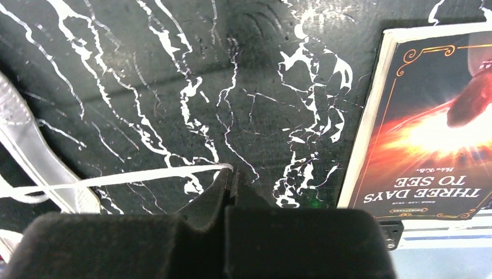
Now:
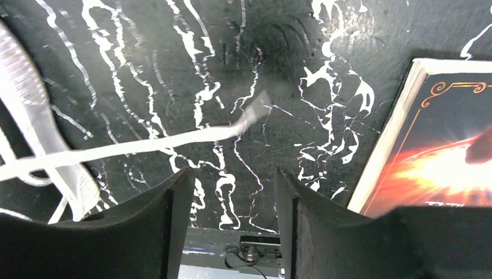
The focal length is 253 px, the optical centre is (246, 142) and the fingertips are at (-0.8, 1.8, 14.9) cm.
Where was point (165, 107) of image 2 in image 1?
[152, 108]
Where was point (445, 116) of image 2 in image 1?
[422, 82]
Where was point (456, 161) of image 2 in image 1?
[439, 125]
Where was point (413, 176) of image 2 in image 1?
[400, 145]
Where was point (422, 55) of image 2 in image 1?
[392, 26]
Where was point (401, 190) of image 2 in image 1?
[391, 161]
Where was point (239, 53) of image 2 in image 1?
[216, 45]
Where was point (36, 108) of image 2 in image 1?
[22, 127]
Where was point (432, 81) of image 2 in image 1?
[403, 49]
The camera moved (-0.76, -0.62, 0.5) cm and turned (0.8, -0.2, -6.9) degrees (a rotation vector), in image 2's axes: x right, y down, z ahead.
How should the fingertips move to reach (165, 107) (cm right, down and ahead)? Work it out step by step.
Same point in image 1: (152, 108)
Lens distortion: small
With the camera's turn undone = (152, 108) rotated by (-0.8, 0.2, 6.9) degrees = (158, 101)
Parallax in x = 158 − 165 = -7 px, too small to triangulate
Estimated depth ≈ 21.0 cm
Right of the camera = (x − centre x) × depth / focal length = (165 − 246) × 21.0 / 253 = -6.7 cm
Down from the camera = (y − centre y) × depth / focal length = (107 − 142) × 21.0 / 253 = -2.9 cm
Offset = (right, down, depth) − fingertips = (-6.7, -2.9, 21.0) − (-0.8, 1.8, 14.9) = (-5.9, -4.7, 6.1) cm
If I closed now, would that point be between the fingertips? no
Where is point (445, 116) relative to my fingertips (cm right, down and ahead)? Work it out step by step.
Same point in image 1: (422, 82)
Lens distortion: small, but there's too little parallax to triangulate reliably
Estimated depth ≈ 16.3 cm
Right of the camera ≈ 13.1 cm
Down from the camera ≈ -1.7 cm
Offset = (right, down, depth) − fingertips = (13.1, -1.7, 16.3) − (-0.8, 1.8, 14.9) = (13.9, -3.5, 1.4) cm
If I closed now, would that point be between the fingertips? no
